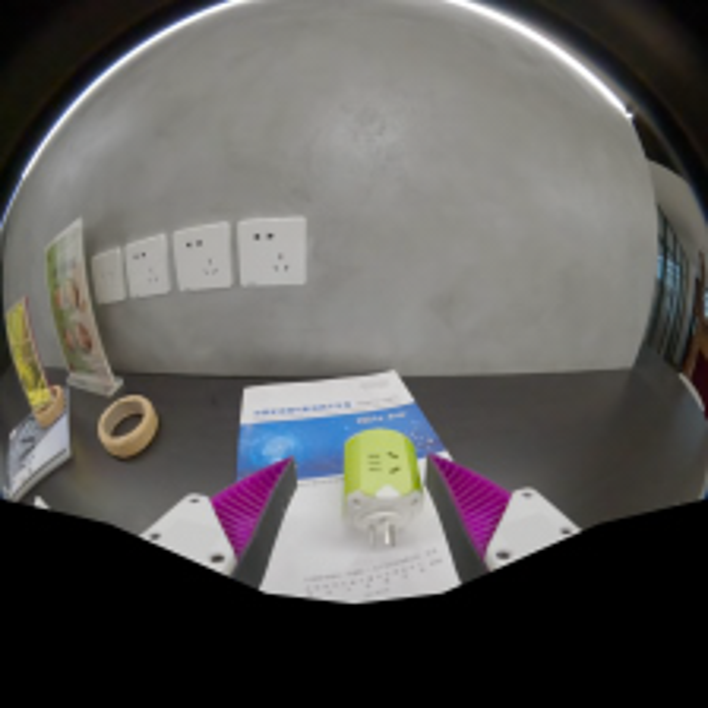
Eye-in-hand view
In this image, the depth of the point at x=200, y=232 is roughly 29.5 cm.
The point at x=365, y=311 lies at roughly 37.3 cm from the camera.
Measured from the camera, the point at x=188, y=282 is 32.7 cm away.
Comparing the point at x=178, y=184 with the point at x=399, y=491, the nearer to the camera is the point at x=399, y=491.
